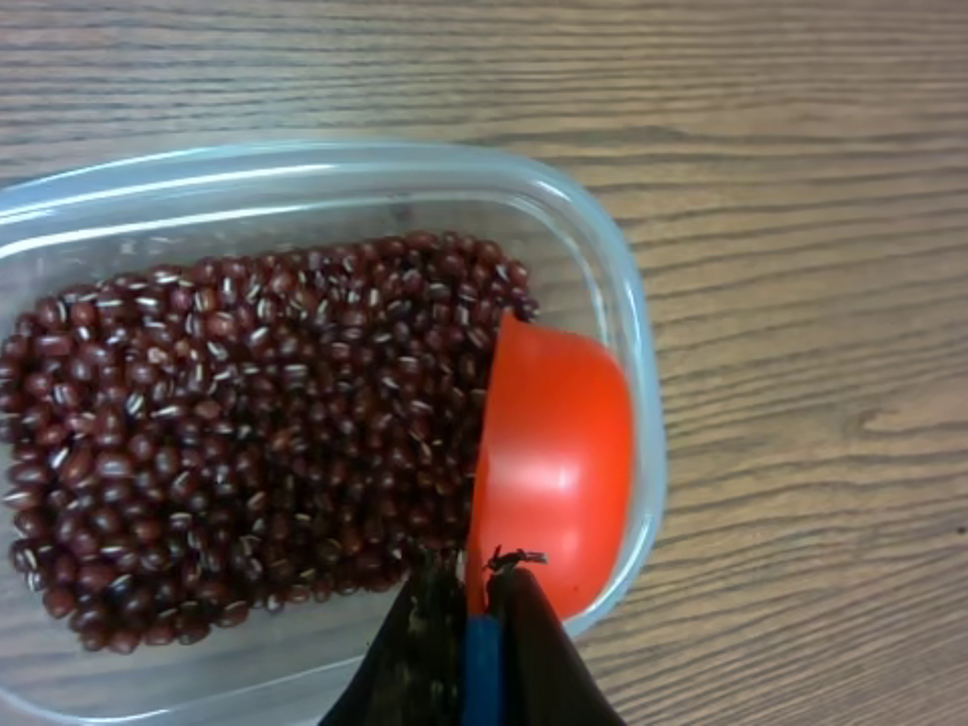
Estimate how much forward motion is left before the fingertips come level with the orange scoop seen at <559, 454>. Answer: 2.6 cm.
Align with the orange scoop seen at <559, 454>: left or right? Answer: Right.
